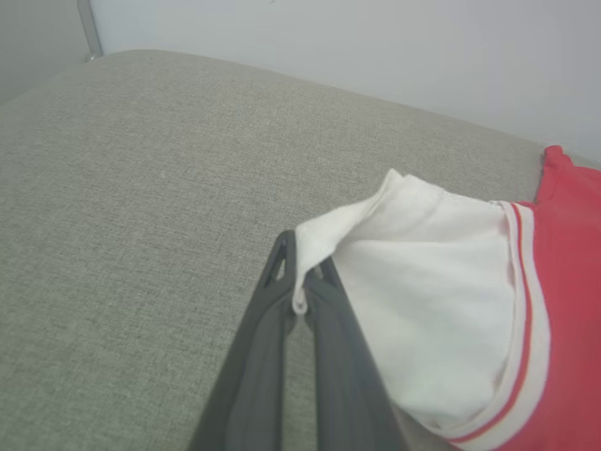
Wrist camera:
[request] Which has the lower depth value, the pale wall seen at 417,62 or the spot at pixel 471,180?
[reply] The spot at pixel 471,180
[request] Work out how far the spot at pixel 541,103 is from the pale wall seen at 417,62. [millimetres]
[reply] 225 mm
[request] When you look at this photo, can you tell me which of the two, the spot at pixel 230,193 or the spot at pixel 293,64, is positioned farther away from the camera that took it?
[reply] The spot at pixel 293,64
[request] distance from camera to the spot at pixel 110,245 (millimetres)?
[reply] 184 mm
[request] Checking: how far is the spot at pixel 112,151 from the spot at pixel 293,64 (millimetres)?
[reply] 410 mm
